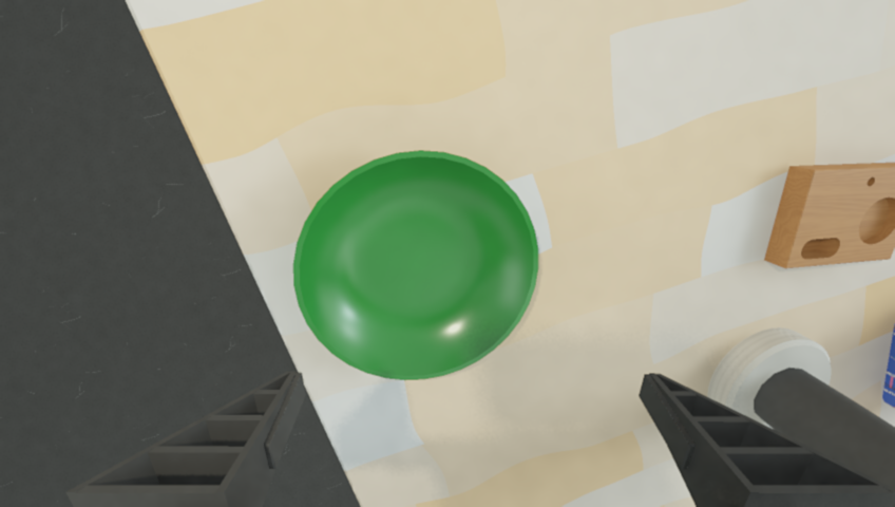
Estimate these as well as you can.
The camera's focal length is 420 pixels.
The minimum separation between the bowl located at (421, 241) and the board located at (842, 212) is 18 cm.
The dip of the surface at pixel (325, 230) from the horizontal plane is 45 degrees.
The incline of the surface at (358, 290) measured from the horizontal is 18 degrees.
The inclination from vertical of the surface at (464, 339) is 45 degrees.
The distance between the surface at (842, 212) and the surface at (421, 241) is 27 cm.
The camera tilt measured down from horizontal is 67 degrees.
